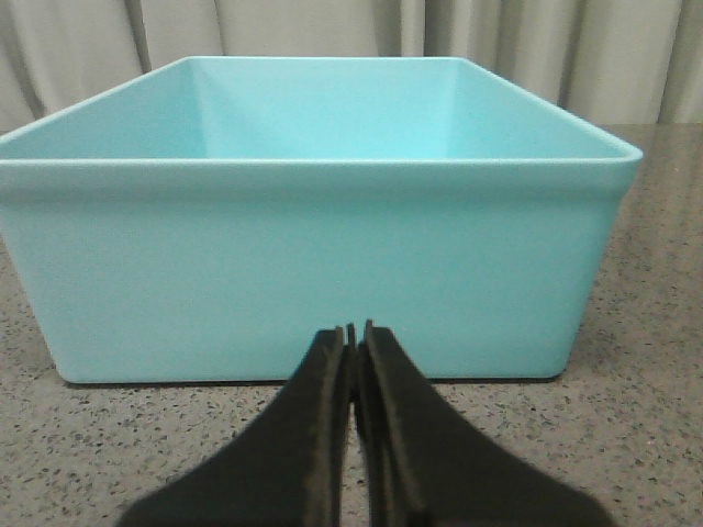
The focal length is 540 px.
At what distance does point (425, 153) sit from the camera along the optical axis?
49.6 centimetres

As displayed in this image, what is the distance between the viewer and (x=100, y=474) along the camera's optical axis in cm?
18.9

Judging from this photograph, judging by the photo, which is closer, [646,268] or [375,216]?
[375,216]

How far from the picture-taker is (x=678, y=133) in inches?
25.36

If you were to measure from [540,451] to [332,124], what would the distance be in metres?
0.349

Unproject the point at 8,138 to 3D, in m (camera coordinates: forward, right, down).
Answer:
(0.214, -0.136, -0.039)

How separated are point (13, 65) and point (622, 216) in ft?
2.171

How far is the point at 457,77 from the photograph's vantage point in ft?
1.498

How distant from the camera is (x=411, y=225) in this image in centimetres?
19.4

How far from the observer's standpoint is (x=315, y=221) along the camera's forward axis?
0.632ft

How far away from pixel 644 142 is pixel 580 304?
1.566 ft

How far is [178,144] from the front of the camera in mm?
416

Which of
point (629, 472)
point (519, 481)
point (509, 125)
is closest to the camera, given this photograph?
point (519, 481)

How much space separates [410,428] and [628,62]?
720 mm

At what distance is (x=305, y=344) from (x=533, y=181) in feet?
0.364

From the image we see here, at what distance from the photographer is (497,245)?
199 mm

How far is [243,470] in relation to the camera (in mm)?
65

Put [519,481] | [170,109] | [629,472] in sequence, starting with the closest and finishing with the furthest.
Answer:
[519,481] < [629,472] < [170,109]

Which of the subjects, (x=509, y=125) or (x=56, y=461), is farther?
(x=509, y=125)

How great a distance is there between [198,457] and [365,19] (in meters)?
0.543

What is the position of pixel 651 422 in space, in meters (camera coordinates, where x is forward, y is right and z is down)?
(0.213, 0.118, 0.072)

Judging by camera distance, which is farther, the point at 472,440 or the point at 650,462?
the point at 650,462

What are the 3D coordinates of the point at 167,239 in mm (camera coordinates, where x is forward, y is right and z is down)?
(195, -67, 0)
